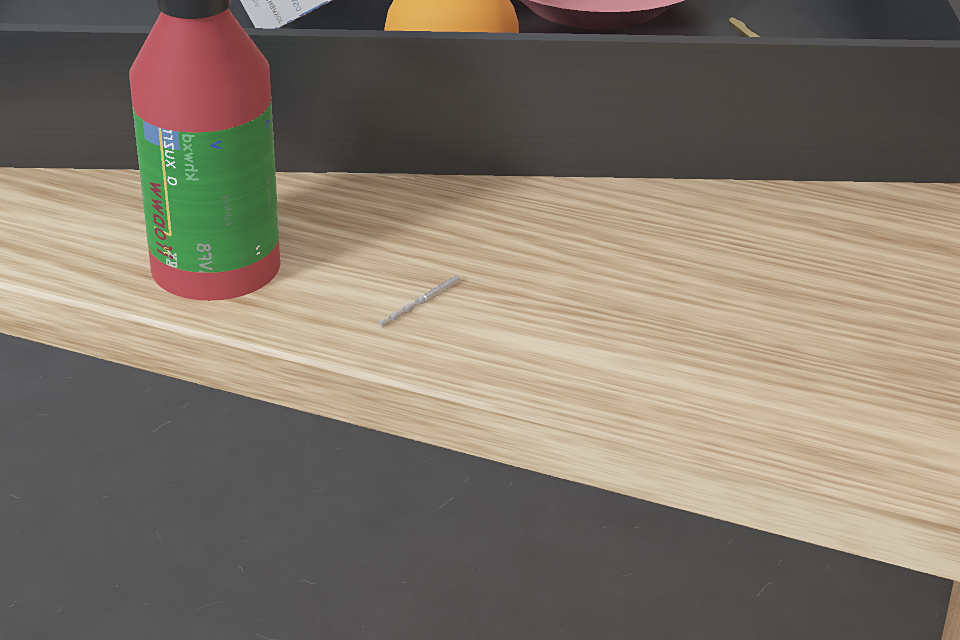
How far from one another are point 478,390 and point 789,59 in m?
0.243

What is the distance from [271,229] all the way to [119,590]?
851mm

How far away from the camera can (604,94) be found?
2.676 ft

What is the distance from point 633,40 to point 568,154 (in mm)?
68

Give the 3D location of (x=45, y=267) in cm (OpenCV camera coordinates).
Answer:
(-19.9, -2.4, 76.4)

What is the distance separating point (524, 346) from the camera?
721 millimetres

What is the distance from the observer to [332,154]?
834mm

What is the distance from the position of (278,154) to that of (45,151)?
116 millimetres

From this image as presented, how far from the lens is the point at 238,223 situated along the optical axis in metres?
0.726

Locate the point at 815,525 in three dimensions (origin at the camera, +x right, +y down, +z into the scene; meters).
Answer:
(0.132, 0.081, 0.657)

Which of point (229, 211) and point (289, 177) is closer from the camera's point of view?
point (229, 211)

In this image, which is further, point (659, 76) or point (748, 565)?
point (748, 565)

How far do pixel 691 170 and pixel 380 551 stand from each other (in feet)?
2.639

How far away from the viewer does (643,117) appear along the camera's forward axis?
82.3 centimetres

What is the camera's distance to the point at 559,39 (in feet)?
2.625

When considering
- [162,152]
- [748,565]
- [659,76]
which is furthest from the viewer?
[748,565]

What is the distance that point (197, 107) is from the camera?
690 mm

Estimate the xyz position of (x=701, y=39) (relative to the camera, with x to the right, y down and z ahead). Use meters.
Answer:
(0.107, -0.135, 0.803)

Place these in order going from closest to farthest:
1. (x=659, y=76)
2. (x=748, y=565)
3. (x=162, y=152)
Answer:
(x=162, y=152) < (x=659, y=76) < (x=748, y=565)

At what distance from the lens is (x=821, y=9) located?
3.310 feet

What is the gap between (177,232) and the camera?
2.383 feet

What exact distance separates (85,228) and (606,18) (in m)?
0.335

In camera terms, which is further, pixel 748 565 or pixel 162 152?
pixel 748 565
